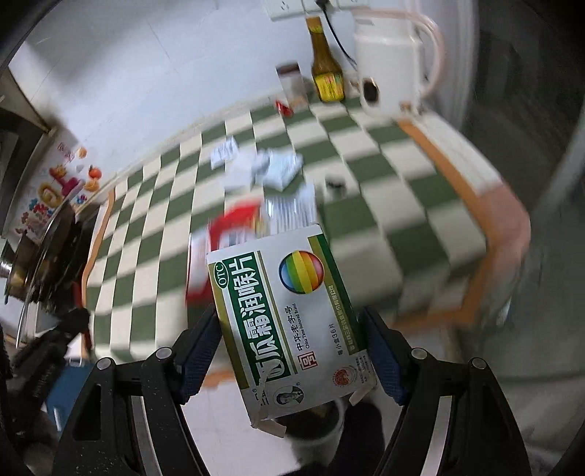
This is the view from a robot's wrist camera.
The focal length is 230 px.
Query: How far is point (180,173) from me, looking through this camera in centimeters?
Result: 55.6 cm.
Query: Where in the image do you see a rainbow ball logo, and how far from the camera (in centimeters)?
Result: (301,272), 11.7 cm
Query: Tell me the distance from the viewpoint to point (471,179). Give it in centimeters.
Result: 31.9 cm.
